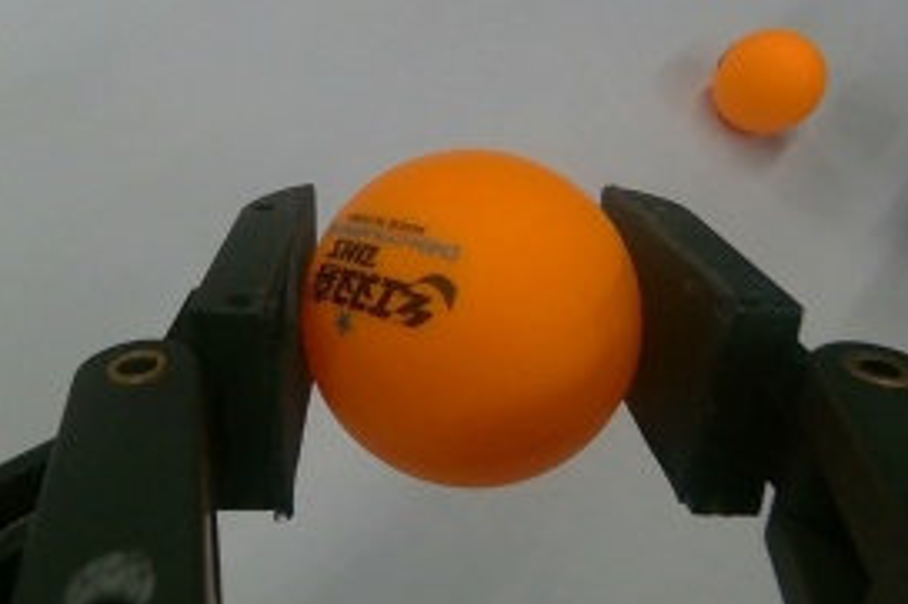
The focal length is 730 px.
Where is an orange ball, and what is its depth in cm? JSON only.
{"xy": [769, 78], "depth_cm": 27.0}
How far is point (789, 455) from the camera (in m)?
0.075
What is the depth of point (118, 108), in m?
0.238
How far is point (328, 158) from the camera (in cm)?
24.7
